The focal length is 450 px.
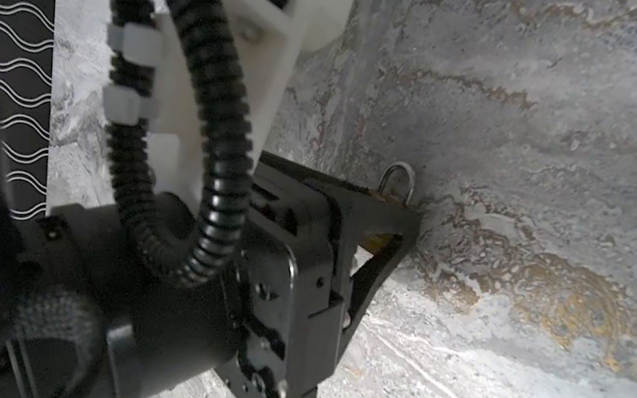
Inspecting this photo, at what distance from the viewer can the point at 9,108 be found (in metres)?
0.682

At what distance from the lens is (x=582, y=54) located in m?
0.169

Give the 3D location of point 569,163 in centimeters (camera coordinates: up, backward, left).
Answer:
(1.1, -16.6, -9.0)

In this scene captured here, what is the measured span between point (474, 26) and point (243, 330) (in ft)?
0.502

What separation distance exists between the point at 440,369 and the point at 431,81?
0.394ft

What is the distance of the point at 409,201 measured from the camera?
0.690ft

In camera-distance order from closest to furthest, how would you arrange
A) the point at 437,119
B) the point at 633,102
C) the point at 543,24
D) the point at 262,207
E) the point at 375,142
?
the point at 262,207, the point at 633,102, the point at 543,24, the point at 437,119, the point at 375,142

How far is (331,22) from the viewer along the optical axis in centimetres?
13.3

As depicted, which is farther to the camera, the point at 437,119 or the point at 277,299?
the point at 437,119

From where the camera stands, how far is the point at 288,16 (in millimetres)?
121

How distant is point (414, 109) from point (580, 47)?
0.068 m

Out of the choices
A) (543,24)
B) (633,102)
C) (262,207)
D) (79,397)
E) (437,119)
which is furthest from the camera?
(437,119)

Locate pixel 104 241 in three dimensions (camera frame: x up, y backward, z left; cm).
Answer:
(-1.1, -11.6, 5.7)

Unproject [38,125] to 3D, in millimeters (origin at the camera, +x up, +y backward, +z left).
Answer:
(105, -706, 442)

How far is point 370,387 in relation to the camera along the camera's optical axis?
211 millimetres

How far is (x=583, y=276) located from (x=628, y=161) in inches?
1.51

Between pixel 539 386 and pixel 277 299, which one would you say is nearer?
pixel 277 299

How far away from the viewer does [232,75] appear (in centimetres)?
9.0

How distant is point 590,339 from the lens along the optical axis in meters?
0.152

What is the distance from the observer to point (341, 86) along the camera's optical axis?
9.86 inches

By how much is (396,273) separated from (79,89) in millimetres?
518

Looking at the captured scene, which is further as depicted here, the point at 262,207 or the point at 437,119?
the point at 437,119

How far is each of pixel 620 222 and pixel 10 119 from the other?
0.787 metres
